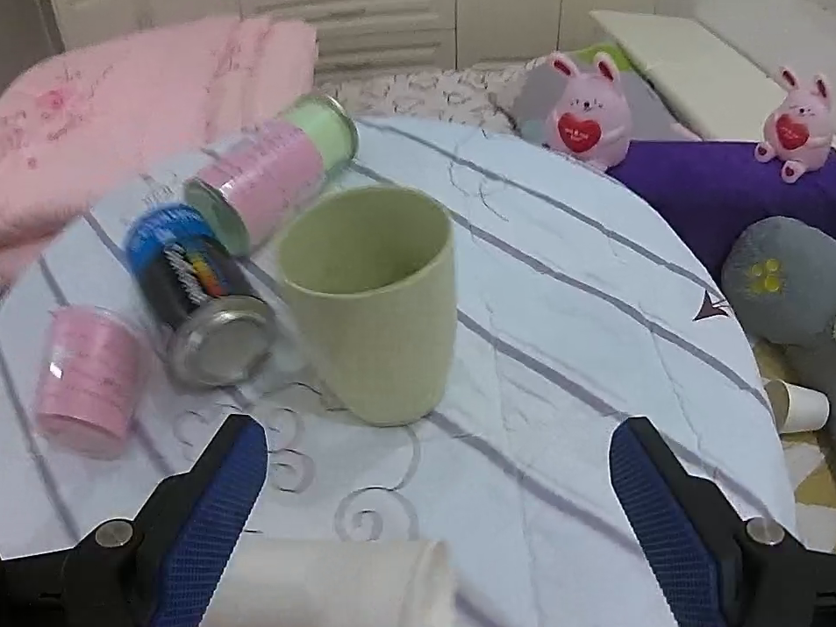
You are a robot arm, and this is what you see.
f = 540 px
Using top-left origin pixel coordinates, which of the white paper cup @ [346, 619] or the pale green cup @ [369, 255] has the minimum vertical coordinate?
the pale green cup
If the image is read out row by row starting from the top, is the white paper cup @ [346, 619] reached before the pale green cup @ [369, 255]?
no
Suppose someone stood far beyond both objects, looking straight back toward the camera. Which would be nearer to them, the pale green cup @ [369, 255] or the white paper cup @ [346, 619]?
the pale green cup
